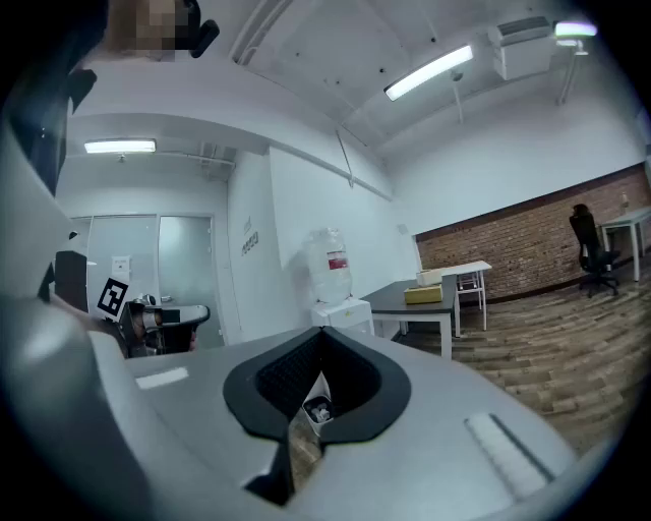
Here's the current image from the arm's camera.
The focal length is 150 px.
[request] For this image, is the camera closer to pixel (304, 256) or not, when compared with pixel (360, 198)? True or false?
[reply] True
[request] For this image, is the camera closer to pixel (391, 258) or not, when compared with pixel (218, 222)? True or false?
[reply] True
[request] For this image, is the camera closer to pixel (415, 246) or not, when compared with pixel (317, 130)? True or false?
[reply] False
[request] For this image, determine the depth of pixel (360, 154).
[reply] Approx. 2.09 m
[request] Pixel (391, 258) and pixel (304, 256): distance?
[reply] Approx. 1.42 m
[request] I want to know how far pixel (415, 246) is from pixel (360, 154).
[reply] Approx. 1.80 m
